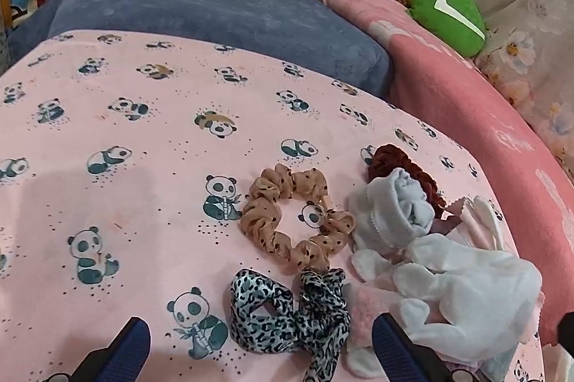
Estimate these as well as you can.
Prompt: For a loop over y counting down from height-1 in top-left-origin pixel coordinates, which is reached first, the leopard-print scrunchie at (316, 327) or the tan dotted scrunchie at (278, 183)?
Response: The leopard-print scrunchie

Prompt: With y measured upward from the image's bottom edge, is the y of the leopard-print scrunchie at (316, 327) greater than the y of the tan dotted scrunchie at (278, 183)?
Response: No

